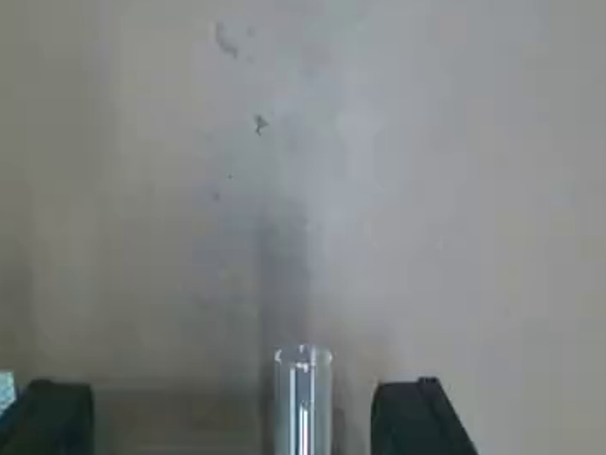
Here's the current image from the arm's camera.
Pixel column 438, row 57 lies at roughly 259 millimetres from the camera.
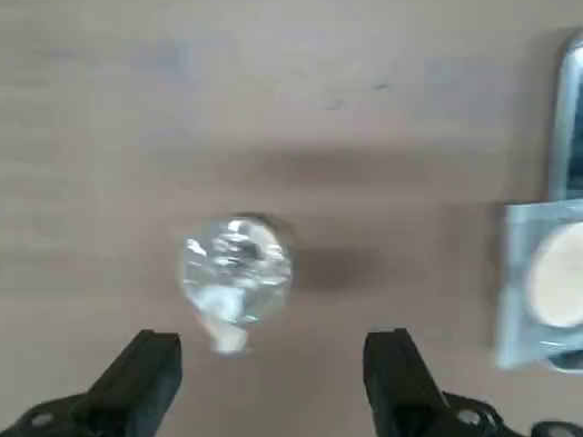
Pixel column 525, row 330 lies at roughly 319 millimetres from the camera.
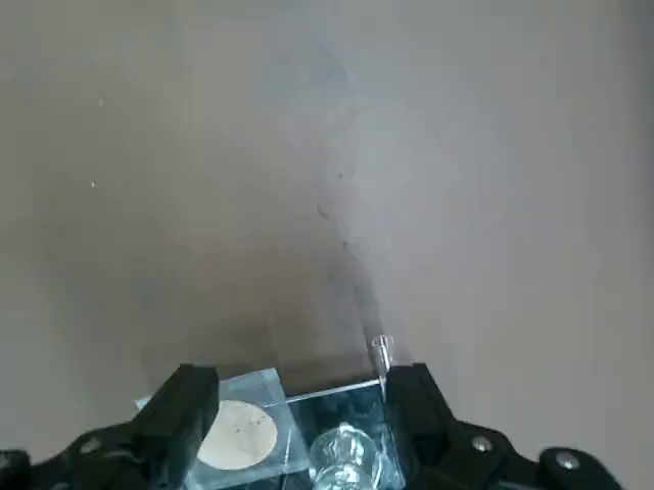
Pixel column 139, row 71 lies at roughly 350 millimetres from the camera.
